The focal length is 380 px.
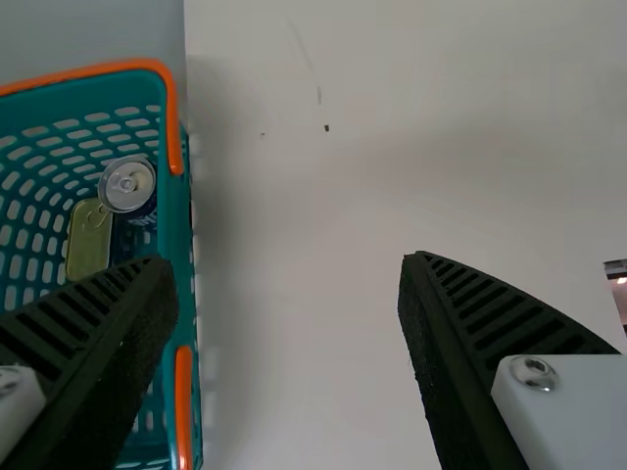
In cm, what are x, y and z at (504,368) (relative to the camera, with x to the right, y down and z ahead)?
(3.4, 2.5, 6.7)

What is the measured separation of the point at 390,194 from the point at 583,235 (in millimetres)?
149

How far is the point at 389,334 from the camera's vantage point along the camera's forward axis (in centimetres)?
28.7

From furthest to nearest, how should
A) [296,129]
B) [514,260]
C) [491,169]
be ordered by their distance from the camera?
1. [296,129]
2. [491,169]
3. [514,260]

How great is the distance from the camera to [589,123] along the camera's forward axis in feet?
1.020

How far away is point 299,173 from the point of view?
0.332 meters

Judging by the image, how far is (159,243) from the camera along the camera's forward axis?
257 millimetres

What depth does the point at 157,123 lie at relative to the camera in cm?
39.6

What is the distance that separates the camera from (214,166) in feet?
1.132

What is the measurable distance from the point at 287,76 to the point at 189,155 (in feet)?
0.387

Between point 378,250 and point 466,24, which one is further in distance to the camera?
point 466,24

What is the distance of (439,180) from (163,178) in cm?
21.5

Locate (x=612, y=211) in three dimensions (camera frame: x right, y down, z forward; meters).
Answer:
(0.230, -0.014, 0.290)

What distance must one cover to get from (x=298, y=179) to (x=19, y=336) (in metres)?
0.266

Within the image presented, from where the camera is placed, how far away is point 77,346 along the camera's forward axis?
78mm

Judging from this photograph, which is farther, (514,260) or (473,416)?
(514,260)

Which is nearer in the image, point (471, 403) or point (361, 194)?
point (471, 403)

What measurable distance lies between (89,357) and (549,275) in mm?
304

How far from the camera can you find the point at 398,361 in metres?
0.282

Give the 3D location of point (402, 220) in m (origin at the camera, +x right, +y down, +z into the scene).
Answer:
(0.072, -0.007, 0.310)

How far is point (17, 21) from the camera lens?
0.439m

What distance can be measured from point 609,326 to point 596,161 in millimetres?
129

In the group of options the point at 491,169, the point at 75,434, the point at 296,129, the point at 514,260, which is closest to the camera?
the point at 75,434
